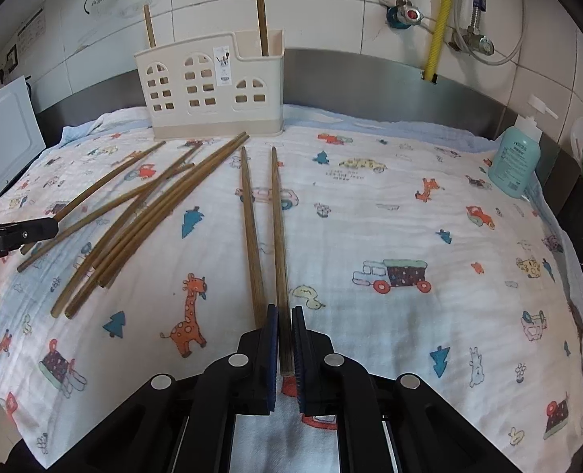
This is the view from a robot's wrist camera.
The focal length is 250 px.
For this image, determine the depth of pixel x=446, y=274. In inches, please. 6.1
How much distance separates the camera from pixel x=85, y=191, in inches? 8.4
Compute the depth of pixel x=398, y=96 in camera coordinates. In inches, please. 13.6
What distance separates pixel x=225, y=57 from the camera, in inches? 8.7
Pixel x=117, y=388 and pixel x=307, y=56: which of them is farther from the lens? pixel x=307, y=56
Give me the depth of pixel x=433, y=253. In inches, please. 6.7
